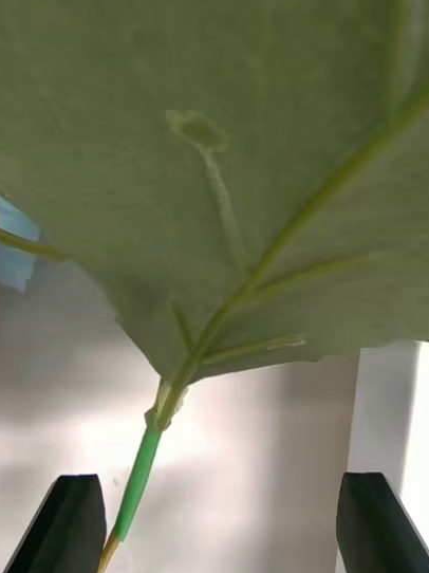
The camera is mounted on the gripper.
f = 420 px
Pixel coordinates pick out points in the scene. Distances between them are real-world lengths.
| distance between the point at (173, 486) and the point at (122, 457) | 2.1 cm |
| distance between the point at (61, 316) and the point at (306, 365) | 8.3 cm |
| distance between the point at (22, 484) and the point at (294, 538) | 9.6 cm |
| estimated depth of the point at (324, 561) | 15.4 cm |
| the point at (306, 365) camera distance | 14.5 cm |
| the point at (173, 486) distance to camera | 13.8 cm |
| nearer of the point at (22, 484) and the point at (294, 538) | The point at (22, 484) |
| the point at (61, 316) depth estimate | 12.5 cm |
